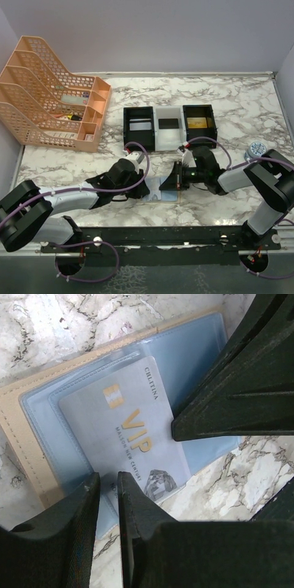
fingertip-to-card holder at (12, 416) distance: 6.0 cm
